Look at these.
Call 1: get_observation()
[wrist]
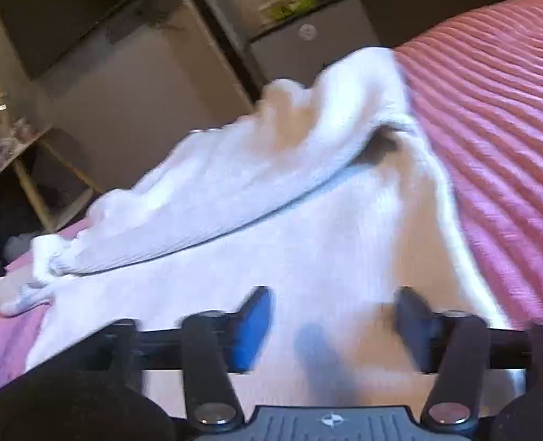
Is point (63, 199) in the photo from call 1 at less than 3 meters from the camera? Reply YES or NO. YES.
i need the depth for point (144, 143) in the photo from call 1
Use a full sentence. From the lens, point (144, 143) in the photo from call 1 is about 1.95 meters away.
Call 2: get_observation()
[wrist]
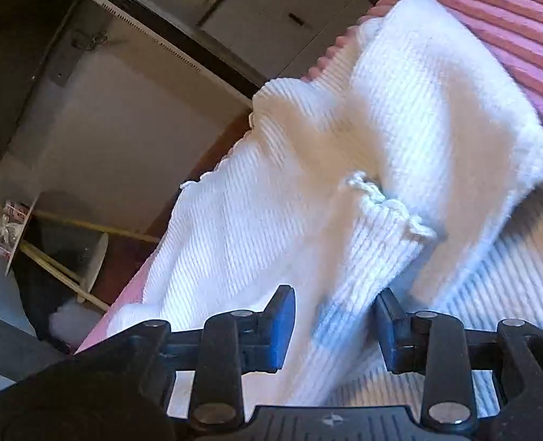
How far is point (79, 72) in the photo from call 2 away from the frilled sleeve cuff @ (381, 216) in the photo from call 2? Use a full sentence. Between point (79, 72) in the photo from call 2 and the frilled sleeve cuff @ (381, 216) in the photo from call 2, the distance is 1.73 meters.
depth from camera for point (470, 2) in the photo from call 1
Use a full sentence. The picture puts point (470, 2) in the photo from call 1 at a depth of 1.39 meters.
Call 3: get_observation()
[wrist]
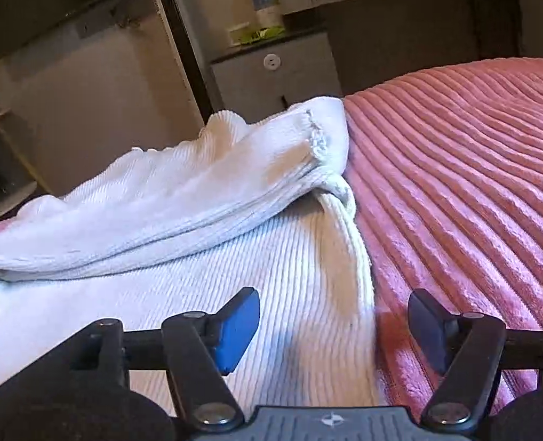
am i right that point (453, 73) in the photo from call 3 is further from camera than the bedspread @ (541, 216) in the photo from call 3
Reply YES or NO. YES.
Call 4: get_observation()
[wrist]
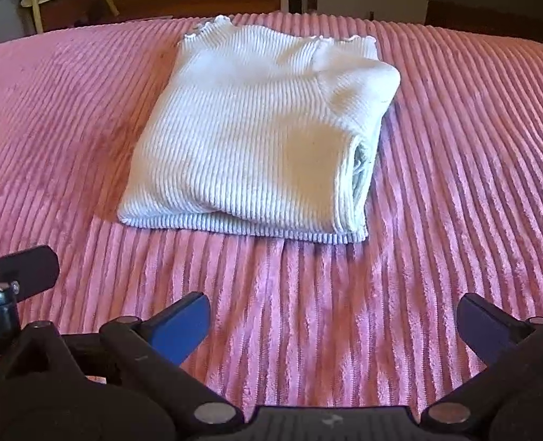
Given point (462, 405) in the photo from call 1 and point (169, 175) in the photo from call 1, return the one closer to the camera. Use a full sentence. For point (462, 405) in the photo from call 1 versus point (169, 175) in the photo from call 1, closer to the camera is point (462, 405) in the photo from call 1.
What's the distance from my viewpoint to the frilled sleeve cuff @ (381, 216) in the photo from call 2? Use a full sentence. The picture puts the frilled sleeve cuff @ (381, 216) in the photo from call 2 at a depth of 0.13 meters.
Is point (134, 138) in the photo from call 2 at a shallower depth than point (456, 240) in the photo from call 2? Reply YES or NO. NO.
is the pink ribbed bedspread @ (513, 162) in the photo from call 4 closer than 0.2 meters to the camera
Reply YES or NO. NO.
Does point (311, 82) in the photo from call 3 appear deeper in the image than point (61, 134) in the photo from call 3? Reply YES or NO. NO.
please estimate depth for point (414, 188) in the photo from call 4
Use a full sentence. The depth of point (414, 188) in the photo from call 4 is 0.27 meters.
